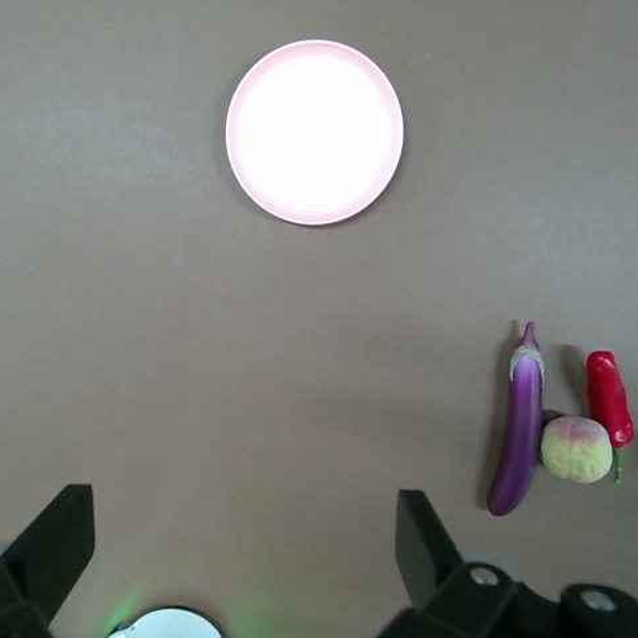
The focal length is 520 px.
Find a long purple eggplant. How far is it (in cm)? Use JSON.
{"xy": [520, 423], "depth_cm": 61.9}
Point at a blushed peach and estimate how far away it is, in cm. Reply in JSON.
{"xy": [576, 448], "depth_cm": 59.6}
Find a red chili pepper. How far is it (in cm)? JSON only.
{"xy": [609, 399], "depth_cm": 61.0}
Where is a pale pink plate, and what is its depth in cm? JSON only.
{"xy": [314, 130], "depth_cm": 58.2}
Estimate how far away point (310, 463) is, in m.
0.67
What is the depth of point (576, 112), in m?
0.59
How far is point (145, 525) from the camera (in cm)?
68.4
